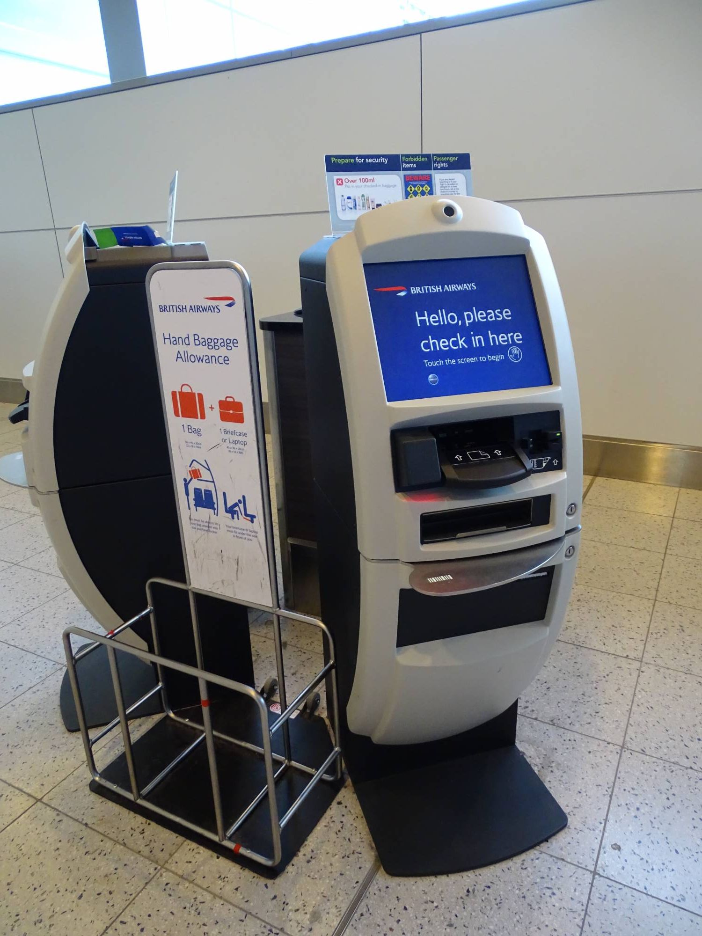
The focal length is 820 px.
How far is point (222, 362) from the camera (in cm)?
172.8
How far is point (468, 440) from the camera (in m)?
1.597
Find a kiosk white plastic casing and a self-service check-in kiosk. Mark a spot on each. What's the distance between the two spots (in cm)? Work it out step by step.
Kiosk white plastic casing: pixel (394, 515), depth: about 157.2 cm
Self-service check-in kiosk: pixel (441, 515), depth: about 160.2 cm
Gap in the image plane: about 9.3 cm
Depth gap = 160.2 - 157.2 = 3.0 cm
Distance = sqrt(gap in the image plane^2 + depth gap^2) = sqrt(9.3^2 + 3.0^2) = 9.8 cm
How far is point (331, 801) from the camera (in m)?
1.988
